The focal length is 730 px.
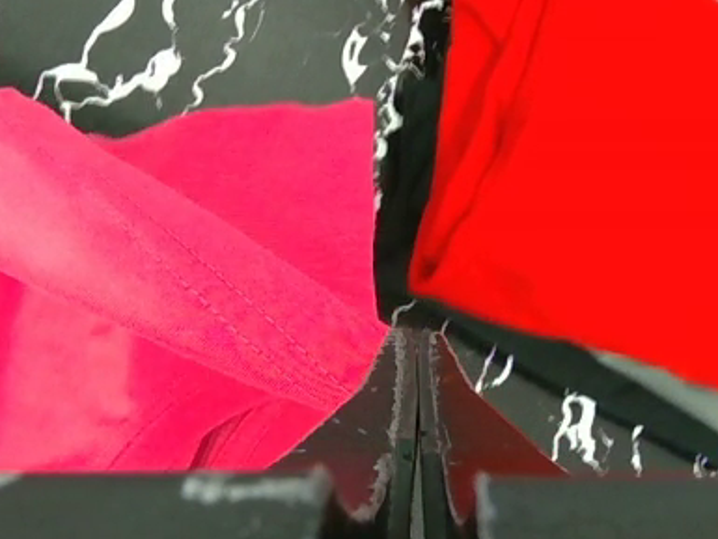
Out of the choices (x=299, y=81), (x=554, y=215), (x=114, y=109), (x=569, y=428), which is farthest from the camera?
(x=569, y=428)

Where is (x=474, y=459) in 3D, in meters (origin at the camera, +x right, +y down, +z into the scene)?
(0.013, 0.022, 0.083)

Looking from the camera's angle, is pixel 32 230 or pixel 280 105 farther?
pixel 280 105

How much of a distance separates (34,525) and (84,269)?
17.0cm

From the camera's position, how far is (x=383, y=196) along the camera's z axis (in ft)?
1.134

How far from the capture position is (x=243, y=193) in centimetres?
31.5

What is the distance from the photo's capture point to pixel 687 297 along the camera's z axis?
0.954 ft

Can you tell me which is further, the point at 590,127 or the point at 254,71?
the point at 254,71

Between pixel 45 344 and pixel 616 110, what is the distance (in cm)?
24.2

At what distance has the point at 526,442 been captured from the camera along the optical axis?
90 millimetres

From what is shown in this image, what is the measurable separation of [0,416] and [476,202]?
195 millimetres

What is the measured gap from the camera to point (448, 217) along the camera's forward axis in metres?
0.280

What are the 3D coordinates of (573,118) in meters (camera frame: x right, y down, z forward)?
(0.085, -0.060, 0.282)

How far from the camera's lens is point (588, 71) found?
0.289 metres

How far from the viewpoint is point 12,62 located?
30.4cm

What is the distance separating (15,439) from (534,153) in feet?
0.731

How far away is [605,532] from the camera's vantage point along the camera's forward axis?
0.032 meters

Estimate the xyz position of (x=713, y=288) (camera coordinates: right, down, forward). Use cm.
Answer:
(14.8, 0.8, 29.2)

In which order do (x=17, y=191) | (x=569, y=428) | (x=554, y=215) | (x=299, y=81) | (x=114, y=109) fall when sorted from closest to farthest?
(x=17, y=191)
(x=554, y=215)
(x=114, y=109)
(x=299, y=81)
(x=569, y=428)

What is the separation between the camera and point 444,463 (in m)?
0.083

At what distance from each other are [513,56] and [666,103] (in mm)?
68

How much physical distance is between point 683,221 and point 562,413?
4.96 inches

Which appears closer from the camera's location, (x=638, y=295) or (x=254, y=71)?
(x=638, y=295)
